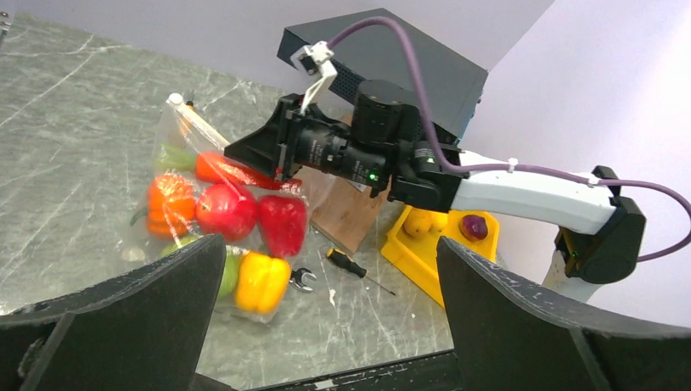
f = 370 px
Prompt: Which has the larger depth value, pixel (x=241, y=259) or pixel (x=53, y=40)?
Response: pixel (x=53, y=40)

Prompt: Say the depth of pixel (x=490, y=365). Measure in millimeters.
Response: approximately 93 mm

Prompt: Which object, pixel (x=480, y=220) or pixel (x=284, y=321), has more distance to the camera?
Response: pixel (x=480, y=220)

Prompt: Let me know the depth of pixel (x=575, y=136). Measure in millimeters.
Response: approximately 914 mm

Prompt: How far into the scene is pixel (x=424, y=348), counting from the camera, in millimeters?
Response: approximately 663 mm

